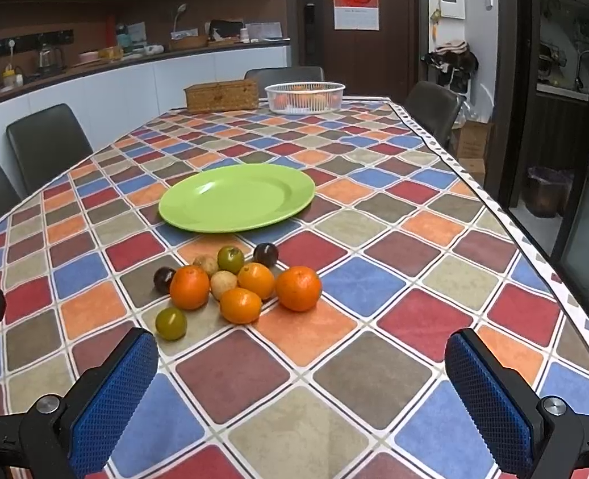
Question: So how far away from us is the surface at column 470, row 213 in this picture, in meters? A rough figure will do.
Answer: 0.44 meters, roughly.

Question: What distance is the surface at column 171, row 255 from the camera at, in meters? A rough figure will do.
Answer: About 0.38 meters from the camera.

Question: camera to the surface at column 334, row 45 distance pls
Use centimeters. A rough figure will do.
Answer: That's 228 centimeters.

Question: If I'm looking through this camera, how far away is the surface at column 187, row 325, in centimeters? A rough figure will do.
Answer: It's about 29 centimeters away.

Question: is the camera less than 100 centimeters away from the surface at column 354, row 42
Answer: No

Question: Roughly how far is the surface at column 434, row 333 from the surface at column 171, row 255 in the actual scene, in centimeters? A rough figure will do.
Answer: Around 29 centimeters, point to point.

